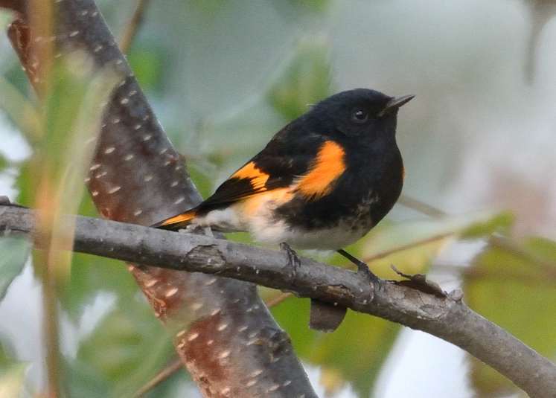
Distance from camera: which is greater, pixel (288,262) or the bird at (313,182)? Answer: The bird at (313,182)
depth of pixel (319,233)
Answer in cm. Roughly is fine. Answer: 49 cm
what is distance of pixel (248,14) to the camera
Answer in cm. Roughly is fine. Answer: 45 cm
